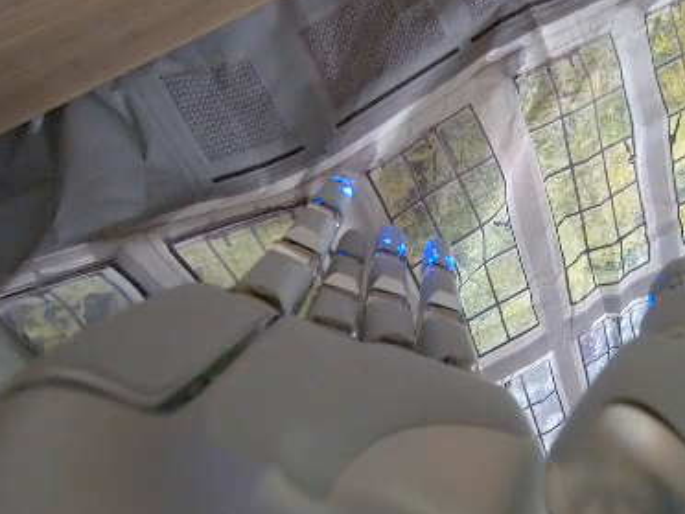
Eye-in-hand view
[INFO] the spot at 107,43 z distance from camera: 0.456 meters.
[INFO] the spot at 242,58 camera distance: 0.551 meters.
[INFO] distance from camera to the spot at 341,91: 0.544 meters.
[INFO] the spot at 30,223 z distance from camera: 0.575 meters.
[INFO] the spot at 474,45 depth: 0.505 meters.
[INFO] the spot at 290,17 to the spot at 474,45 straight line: 0.238 meters.
